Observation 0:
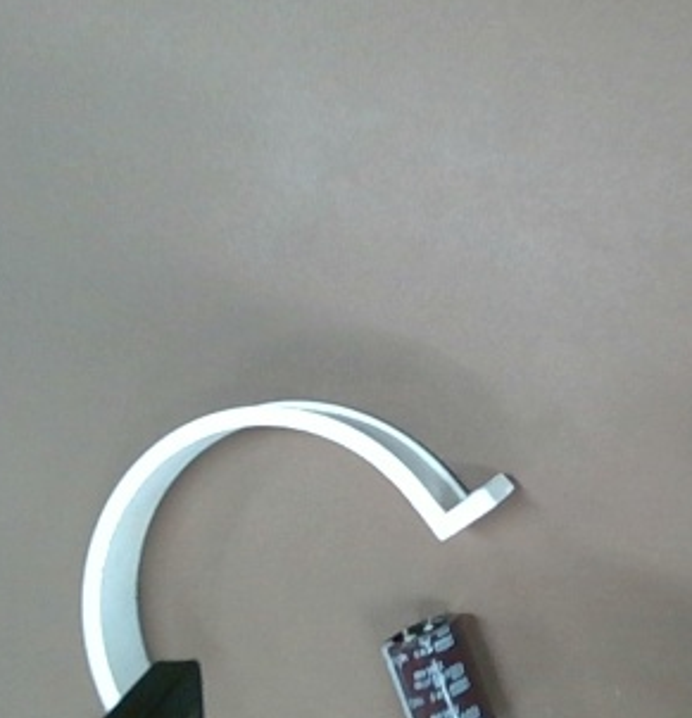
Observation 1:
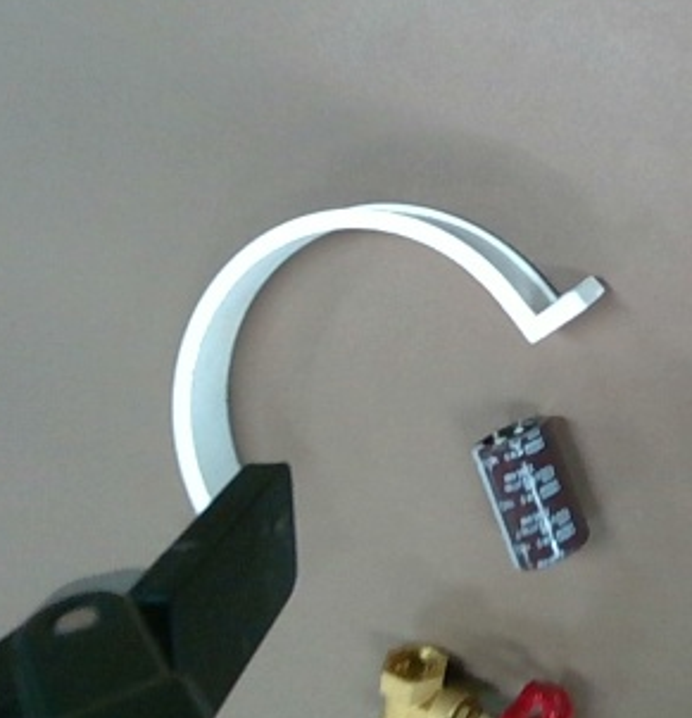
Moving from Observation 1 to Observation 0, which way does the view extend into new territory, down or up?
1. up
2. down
1
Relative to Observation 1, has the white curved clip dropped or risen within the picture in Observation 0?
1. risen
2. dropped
2
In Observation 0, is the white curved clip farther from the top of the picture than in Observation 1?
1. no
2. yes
2
